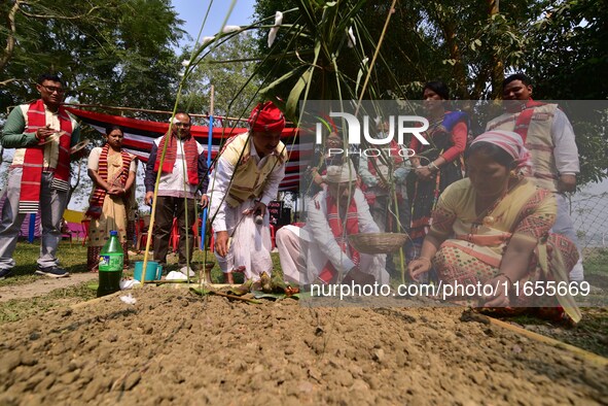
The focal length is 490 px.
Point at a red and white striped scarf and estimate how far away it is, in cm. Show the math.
Position in the image: (38, 159)
Edge pixels: (33, 212), (60, 107)
Span in the image = sqrt((60 - 33)^2 + (212 - 107)^2) = 108 px
Real span: about 93.8 cm
Distance = focal length * real span / span in the image = 490 * 93.8 / 108 = 425.6 cm
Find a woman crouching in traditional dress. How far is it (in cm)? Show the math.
Position in the image: (499, 234)
Edge pixels: (472, 143), (526, 310)
Span in the image = sqrt((526 - 472)^2 + (310 - 143)^2) = 176 px
Real span: about 87.6 cm
Distance = focal length * real span / span in the image = 490 * 87.6 / 176 = 243.9 cm
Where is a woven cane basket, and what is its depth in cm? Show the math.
Position in the image: (378, 242)
Edge pixels: (350, 242), (406, 239)
Span in the image = sqrt((406 - 350)^2 + (242 - 239)^2) = 56 px
Real span: about 26.8 cm
Distance = focal length * real span / span in the image = 490 * 26.8 / 56 = 234.5 cm
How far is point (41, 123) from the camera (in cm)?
438.1
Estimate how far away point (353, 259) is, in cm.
255.4
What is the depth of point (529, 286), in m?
2.447
